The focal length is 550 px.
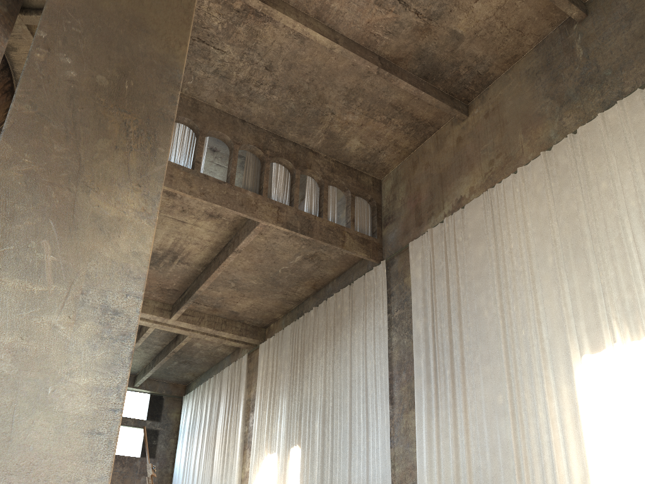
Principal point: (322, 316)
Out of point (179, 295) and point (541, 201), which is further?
point (179, 295)

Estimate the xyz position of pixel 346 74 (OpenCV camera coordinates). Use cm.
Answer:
(56, -558, 1273)

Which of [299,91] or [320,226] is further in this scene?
[320,226]

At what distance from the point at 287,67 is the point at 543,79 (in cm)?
554

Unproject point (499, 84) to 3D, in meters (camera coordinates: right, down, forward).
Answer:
(4.03, -5.31, 12.63)

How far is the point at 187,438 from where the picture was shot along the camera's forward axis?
996 inches

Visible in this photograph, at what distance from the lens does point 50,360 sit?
3.38m

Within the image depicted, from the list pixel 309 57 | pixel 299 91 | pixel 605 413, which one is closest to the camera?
pixel 605 413

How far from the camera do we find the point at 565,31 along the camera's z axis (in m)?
11.2

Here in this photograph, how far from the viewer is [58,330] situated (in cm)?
346

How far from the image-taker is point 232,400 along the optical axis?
2169cm

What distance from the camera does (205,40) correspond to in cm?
1202

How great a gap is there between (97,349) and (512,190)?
31.8 ft

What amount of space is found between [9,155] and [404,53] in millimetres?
10473

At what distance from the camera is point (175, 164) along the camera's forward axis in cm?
1259

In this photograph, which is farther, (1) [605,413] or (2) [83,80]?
(1) [605,413]

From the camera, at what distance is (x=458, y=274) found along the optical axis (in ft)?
39.5

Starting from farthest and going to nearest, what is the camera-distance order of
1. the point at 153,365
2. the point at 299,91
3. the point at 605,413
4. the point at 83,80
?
the point at 153,365
the point at 299,91
the point at 605,413
the point at 83,80

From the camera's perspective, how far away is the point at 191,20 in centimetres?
495

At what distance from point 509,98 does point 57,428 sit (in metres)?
11.9

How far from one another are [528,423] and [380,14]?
8557 mm

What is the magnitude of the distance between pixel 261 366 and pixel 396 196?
26.8ft

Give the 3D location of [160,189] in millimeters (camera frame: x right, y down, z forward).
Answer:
(-1224, -965, 4193)
